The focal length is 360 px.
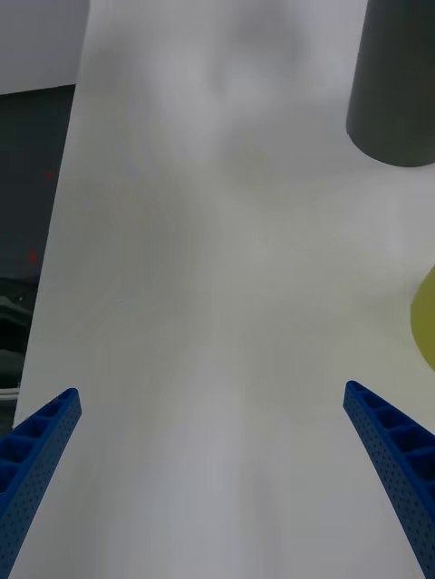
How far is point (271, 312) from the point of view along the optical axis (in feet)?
1.32

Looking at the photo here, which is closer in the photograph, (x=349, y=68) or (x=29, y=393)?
(x=29, y=393)

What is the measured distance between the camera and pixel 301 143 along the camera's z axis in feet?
1.72

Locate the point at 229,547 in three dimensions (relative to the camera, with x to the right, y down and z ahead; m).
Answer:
(0.014, 0.220, 0.302)

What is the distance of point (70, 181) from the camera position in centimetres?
51.8

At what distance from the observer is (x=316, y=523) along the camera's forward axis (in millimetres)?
307

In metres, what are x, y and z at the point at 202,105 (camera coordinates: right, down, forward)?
(-0.018, -0.306, 0.578)

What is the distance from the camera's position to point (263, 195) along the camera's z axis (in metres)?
0.48

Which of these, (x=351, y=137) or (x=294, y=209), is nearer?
(x=294, y=209)

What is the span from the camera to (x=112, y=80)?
622 millimetres

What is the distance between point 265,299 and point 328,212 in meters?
0.15

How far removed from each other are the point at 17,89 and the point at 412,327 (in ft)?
8.30

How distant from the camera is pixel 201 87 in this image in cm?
60.0

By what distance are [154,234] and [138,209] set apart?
0.05 m

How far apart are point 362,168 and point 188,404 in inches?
15.44

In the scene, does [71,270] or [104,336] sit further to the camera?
[71,270]

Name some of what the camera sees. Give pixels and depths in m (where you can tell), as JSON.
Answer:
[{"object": "gray bin", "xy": [394, 82], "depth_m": 0.398}, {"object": "green bin", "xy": [426, 317]}]

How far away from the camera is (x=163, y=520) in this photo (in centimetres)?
31.3
